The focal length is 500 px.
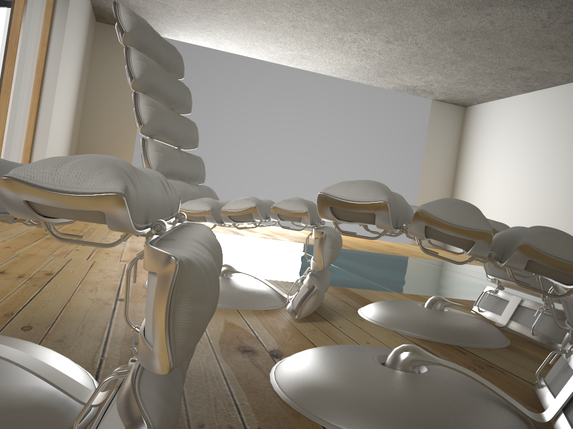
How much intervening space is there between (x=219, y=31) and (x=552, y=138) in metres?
4.58

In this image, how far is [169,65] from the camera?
2045 millimetres

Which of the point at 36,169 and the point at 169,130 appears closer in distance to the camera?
the point at 36,169

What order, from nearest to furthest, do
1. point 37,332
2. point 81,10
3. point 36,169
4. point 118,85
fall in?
point 36,169
point 37,332
point 81,10
point 118,85

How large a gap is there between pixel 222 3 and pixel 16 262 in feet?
14.2

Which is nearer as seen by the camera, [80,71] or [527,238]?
[527,238]

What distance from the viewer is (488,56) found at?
19.3ft

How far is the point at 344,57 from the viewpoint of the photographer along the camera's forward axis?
264 inches

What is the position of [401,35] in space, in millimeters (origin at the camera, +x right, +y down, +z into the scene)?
(1301, -1861, 5613)

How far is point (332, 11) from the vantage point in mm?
5228

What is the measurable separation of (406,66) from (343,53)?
0.89 metres

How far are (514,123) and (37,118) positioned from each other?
20.5 feet

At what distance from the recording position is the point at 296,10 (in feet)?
17.5

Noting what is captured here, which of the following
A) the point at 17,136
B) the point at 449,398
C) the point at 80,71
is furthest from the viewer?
the point at 80,71

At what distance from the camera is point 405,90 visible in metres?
7.95

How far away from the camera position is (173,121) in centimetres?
184

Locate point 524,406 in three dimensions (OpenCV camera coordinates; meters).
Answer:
(0.53, 0.46, 1.10)

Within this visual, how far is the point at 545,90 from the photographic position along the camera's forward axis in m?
6.76

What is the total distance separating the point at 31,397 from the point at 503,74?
6807mm

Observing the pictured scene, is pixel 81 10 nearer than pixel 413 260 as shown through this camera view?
No

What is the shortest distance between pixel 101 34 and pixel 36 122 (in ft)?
8.53

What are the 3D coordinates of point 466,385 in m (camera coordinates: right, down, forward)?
(0.37, 0.38, 1.01)

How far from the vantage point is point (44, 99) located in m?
4.71
